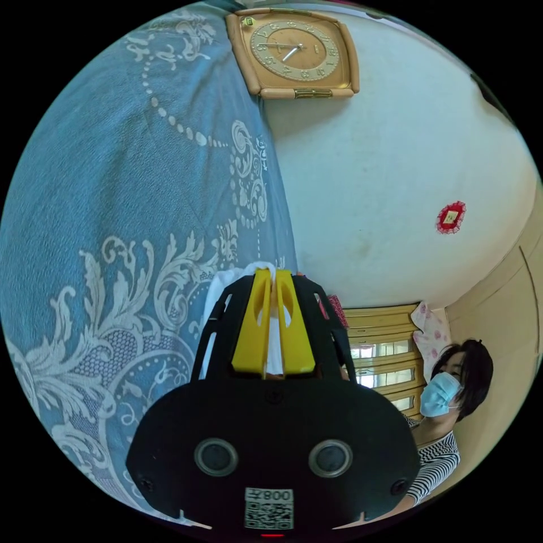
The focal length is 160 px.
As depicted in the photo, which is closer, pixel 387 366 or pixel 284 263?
pixel 284 263

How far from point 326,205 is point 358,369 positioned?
199.9cm

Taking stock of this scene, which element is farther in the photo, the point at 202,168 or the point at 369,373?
the point at 369,373

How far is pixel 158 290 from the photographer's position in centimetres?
11.7

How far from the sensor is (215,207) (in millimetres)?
206

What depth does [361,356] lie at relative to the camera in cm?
173.6

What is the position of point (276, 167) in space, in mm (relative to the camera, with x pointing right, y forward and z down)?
(14, 580, -456)

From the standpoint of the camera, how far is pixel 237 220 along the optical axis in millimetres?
279

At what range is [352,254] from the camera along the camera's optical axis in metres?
1.150

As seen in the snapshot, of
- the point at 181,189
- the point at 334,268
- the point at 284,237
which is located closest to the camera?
the point at 181,189

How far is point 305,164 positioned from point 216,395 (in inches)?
32.29

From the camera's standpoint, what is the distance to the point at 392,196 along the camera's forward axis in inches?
26.31

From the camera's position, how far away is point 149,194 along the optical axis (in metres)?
0.101

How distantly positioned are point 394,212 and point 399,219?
0.244 feet

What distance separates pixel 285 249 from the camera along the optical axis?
0.751 meters

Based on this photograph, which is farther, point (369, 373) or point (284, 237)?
point (369, 373)

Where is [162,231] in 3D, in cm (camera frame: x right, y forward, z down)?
(-10.2, 12.1, -4.1)

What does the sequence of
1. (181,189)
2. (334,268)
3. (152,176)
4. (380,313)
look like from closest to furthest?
(152,176)
(181,189)
(334,268)
(380,313)

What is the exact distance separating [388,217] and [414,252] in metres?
0.523

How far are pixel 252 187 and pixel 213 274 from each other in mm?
252

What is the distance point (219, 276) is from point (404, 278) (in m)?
1.841

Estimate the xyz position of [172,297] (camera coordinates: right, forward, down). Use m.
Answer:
(-0.097, 0.134, 0.021)

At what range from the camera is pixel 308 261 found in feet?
4.161
